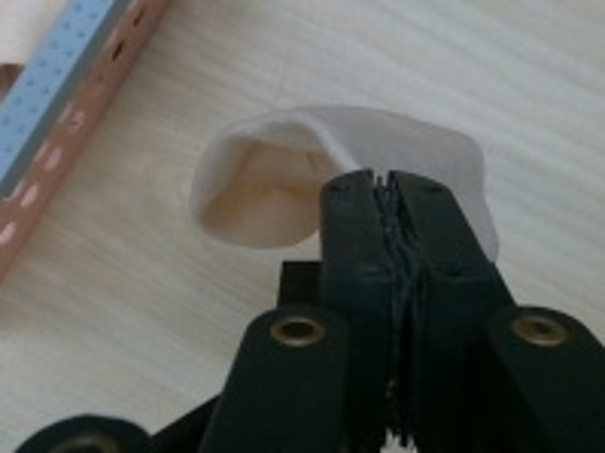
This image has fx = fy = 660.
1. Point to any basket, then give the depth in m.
(56, 68), 0.17 m
